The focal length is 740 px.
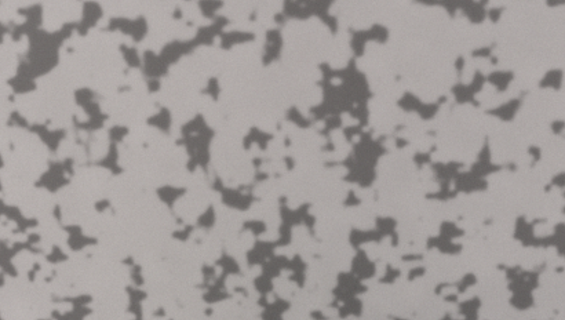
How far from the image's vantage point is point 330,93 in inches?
3.98

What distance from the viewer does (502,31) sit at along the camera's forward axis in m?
0.10

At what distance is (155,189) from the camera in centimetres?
10.6

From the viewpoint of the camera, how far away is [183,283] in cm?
10.9

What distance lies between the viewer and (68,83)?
103 millimetres

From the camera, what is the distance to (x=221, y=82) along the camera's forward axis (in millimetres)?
102

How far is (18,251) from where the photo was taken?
4.29 inches

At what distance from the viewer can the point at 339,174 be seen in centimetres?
10.4
